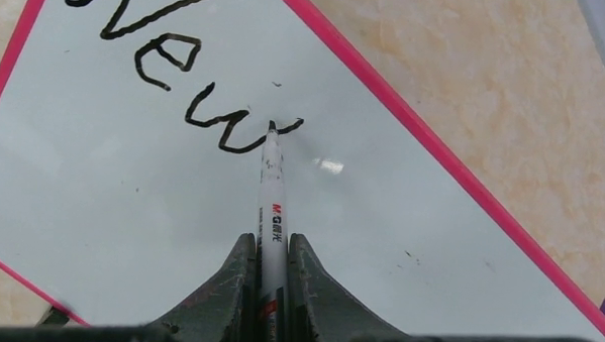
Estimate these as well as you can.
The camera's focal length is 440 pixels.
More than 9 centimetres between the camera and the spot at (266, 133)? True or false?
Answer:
True.
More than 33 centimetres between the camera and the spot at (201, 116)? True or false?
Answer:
False.
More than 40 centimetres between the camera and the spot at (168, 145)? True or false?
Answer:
False.
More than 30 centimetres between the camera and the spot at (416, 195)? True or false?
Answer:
False.
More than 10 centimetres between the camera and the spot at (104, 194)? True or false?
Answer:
True.
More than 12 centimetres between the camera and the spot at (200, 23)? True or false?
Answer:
True.
